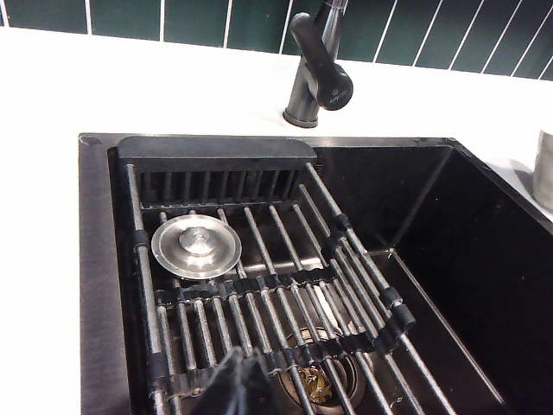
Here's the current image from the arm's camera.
In the left-right direction, the metal drain stopper at (195, 245) is displaced from the claw by 7.8cm left.
The separation between the fingertips and the dark rack at (258, 303) measures 28.5cm.
